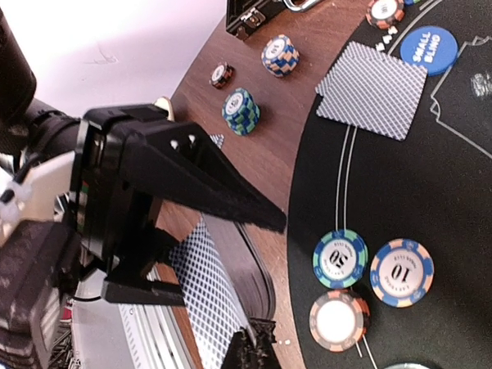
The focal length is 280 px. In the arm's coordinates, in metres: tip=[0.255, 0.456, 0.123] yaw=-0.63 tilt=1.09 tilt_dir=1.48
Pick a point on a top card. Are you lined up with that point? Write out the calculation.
Top card: at (206, 307)
Going straight down, the gripper lands at: (354, 327)
Gap right in the picture ≈ -0.033 m
Gap up in the picture ≈ 0.015 m
Picture right, in the arm's axes = (cos(yaw), sin(yaw)) = (cos(-0.63), sin(-0.63)) = (0.808, -0.589)
Picture up, in the arm's axes = (-sin(yaw), cos(yaw)) = (0.589, 0.808)
Move = gap right × picture right + gap up × picture up = -0.033 × (0.808, -0.589) + 0.015 × (0.589, 0.808) = (-0.018, 0.032) m
Goal = tip + move = (0.255, 0.456) + (-0.018, 0.032) = (0.237, 0.488) m
Length of the move = √((-0.018)² + 0.032²) = 0.037 m
Lined up (within 0.02 m)? 0.037 ≥ 0.02, so no
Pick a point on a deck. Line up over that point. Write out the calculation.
Deck: at (251, 262)
Going straight down, the gripper lands at: (354, 327)
Gap right in the picture ≈ -0.006 m
Gap up in the picture ≈ 0.033 m
Picture right, in the arm's axes = (cos(yaw), sin(yaw)) = (cos(-0.63), sin(-0.63)) = (0.808, -0.589)
Picture up, in the arm's axes = (-sin(yaw), cos(yaw)) = (0.589, 0.808)
Move = gap right × picture right + gap up × picture up = -0.006 × (0.808, -0.589) + 0.033 × (0.589, 0.808) = (0.015, 0.030) m
Goal = tip + move = (0.255, 0.456) + (0.015, 0.030) = (0.270, 0.486) m
Length of the move = √(0.015² + 0.030²) = 0.034 m
Lined up already (within 0.02 m)? 0.034 ≥ 0.02, so no
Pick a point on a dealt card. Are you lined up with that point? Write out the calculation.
Dealt card: at (374, 88)
Going straight down, the gripper lands at: (354, 327)
Gap right in the picture ≈ 0.048 m
Gap up in the picture ≈ 0.168 m
Picture right, in the arm's axes = (cos(yaw), sin(yaw)) = (cos(-0.63), sin(-0.63)) = (0.808, -0.589)
Picture up, in the arm's axes = (-sin(yaw), cos(yaw)) = (0.589, 0.808)
Move = gap right × picture right + gap up × picture up = 0.048 × (0.808, -0.589) + 0.168 × (0.589, 0.808) = (0.138, 0.107) m
Goal = tip + move = (0.255, 0.456) + (0.138, 0.107) = (0.393, 0.563) m
Length of the move = √(0.138² + 0.107²) = 0.175 m
Lined up (within 0.02 m)? 0.175 ≥ 0.02, so no
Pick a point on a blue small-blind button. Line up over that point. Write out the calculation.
Blue small-blind button: at (429, 45)
Going straight down, the gripper lands at: (354, 327)
Gap right in the picture ≈ 0.108 m
Gap up in the picture ≈ 0.181 m
Picture right, in the arm's axes = (cos(yaw), sin(yaw)) = (cos(-0.63), sin(-0.63)) = (0.808, -0.589)
Picture up, in the arm's axes = (-sin(yaw), cos(yaw)) = (0.589, 0.808)
Move = gap right × picture right + gap up × picture up = 0.108 × (0.808, -0.589) + 0.181 × (0.589, 0.808) = (0.194, 0.083) m
Goal = tip + move = (0.255, 0.456) + (0.194, 0.083) = (0.449, 0.539) m
Length of the move = √(0.194² + 0.083²) = 0.211 m
Lined up already (within 0.02 m)? 0.211 ≥ 0.02, so no
